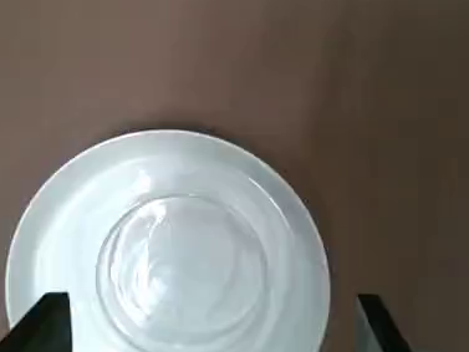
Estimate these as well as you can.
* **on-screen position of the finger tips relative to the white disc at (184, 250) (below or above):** below
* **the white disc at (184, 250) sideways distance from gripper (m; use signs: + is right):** -0.03
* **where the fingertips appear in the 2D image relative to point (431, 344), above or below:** above
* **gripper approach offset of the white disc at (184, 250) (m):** 0.12
